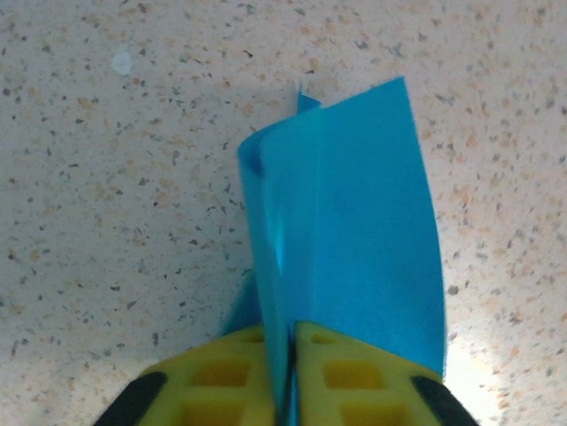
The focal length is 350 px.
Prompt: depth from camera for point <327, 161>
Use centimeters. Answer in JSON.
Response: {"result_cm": 11.7}

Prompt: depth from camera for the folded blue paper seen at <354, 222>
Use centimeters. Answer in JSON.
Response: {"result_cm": 11.7}

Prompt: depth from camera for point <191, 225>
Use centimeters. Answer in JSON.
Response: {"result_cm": 11.7}

